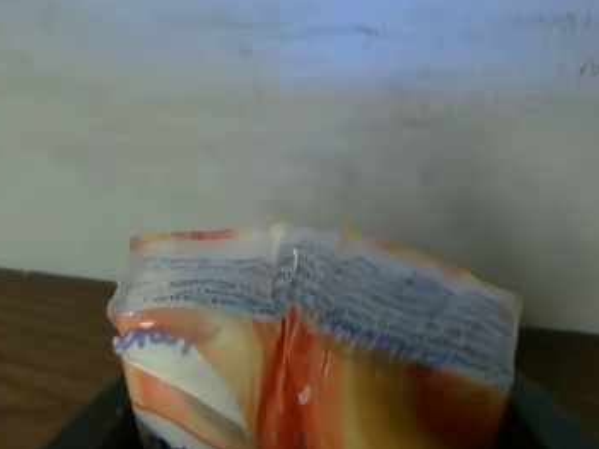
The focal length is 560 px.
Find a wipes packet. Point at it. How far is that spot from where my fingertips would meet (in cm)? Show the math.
Where the fingertips would meet: at (301, 394), depth ≈ 9.5 cm
Wipes packet: at (316, 347), depth ≈ 7.0 cm
Forward = object depth − fingertip depth = 7.0 − 9.5 = -2.5 cm
Right of the fingertips ≈ 0.2 cm
Down from the fingertips ≈ -1.5 cm
Total distance = √(forward² + right² + down²) = √((-2.5)² + 0.2² + (-1.5)²) = 2.9 cm
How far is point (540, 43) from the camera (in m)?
0.155
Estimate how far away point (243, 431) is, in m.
0.070
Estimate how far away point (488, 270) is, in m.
0.219
